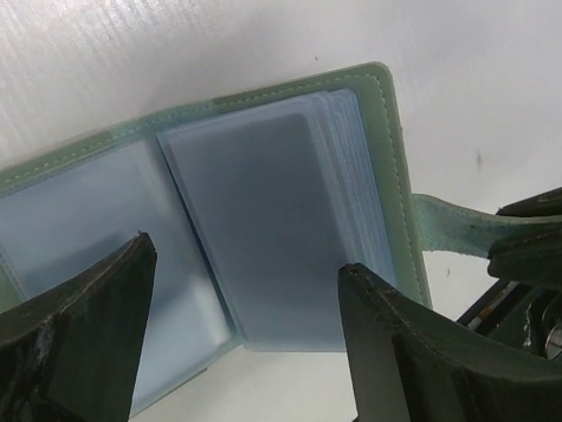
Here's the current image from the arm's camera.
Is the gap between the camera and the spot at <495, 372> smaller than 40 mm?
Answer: Nope.
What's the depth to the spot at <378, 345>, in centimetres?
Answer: Estimated at 10.3 cm.
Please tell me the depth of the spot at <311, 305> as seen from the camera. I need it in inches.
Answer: Around 6.3 in.
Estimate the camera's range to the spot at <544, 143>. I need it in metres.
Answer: Depth: 0.302 m.
